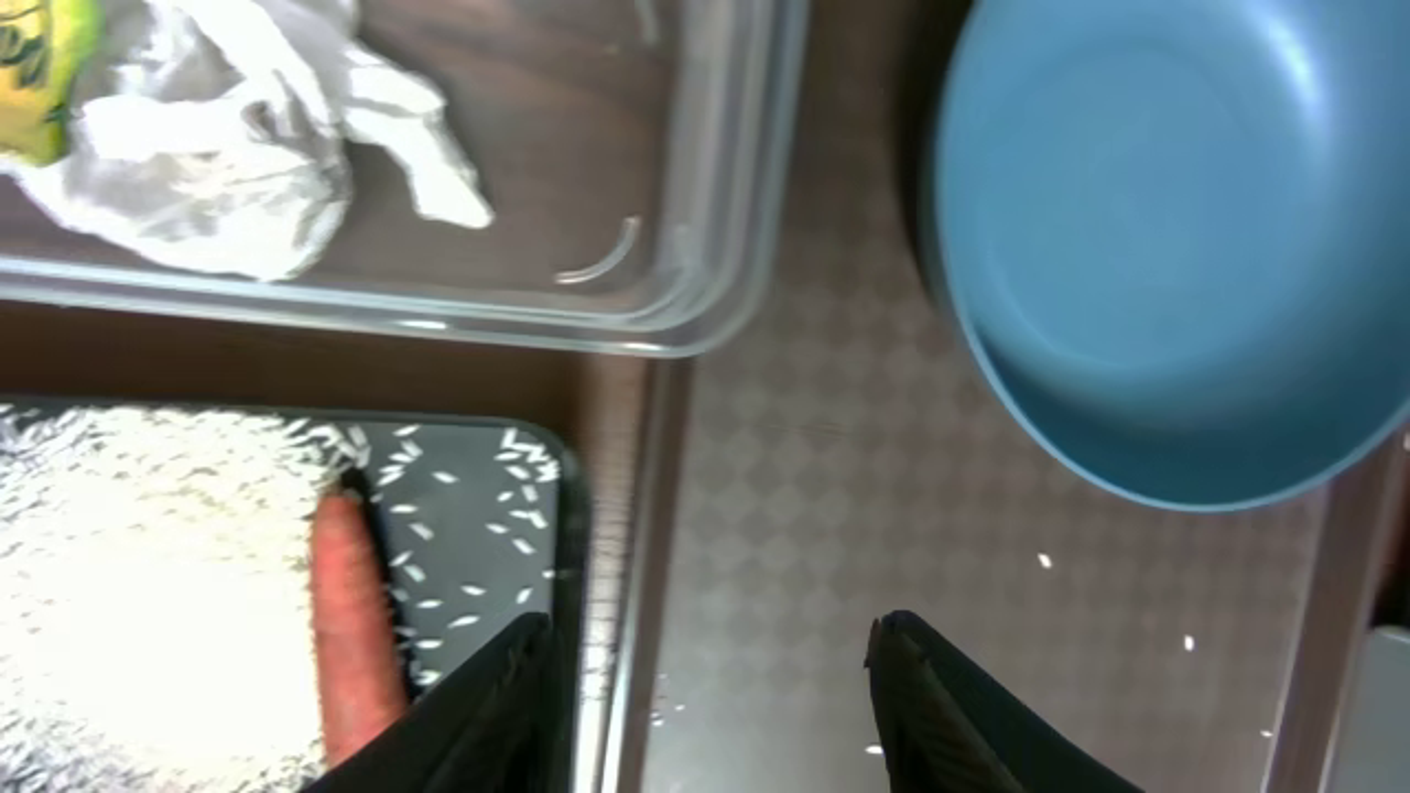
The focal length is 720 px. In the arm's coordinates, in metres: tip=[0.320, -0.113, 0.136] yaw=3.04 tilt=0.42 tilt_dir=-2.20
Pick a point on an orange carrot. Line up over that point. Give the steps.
Orange carrot: pixel (360, 675)
Spot straight below the gripper: (611, 459)
Gap right in the image: about -0.075 m
Gap up in the image: about -0.058 m
Image right, in the arm's axes = (cos(yaw), sin(yaw)) = (cos(3.04), sin(3.04)) = (-0.995, 0.101)
Image up, in the arm's axes = (-sin(yaw), cos(yaw)) = (-0.101, -0.995)
Move = gap right * image right + gap up * image up = -0.075 * (-0.995, 0.101) + (-0.058) * (-0.101, -0.995) = (0.080, 0.050) m
Target = tip + move = (0.320, -0.113) + (0.080, 0.050) = (0.400, -0.063) m
Distance to move = sqrt(0.080^2 + 0.050^2) = 0.094 m
Lined up to begin with (within 0.02 m)? 0.094 >= 0.02, so no
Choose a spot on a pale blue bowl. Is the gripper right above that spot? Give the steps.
Pale blue bowl: pixel (1168, 201)
Spot straight below the gripper: (611, 459)
Gap right in the image: about 0.205 m
Gap up in the image: about 0.091 m
Image right, in the arm's axes = (cos(yaw), sin(yaw)) = (cos(3.04), sin(3.04)) = (-0.995, 0.101)
Image up, in the arm's axes = (-sin(yaw), cos(yaw)) = (-0.101, -0.995)
Move = gap right * image right + gap up * image up = 0.205 * (-0.995, 0.101) + 0.091 * (-0.101, -0.995) = (-0.213, -0.070) m
Target = tip + move = (0.320, -0.113) + (-0.213, -0.070) = (0.107, -0.183) m
Distance to move = sqrt((-0.213)^2 + (-0.070)^2) = 0.224 m
Lined up (within 0.02 m)? 0.224 >= 0.02, so no
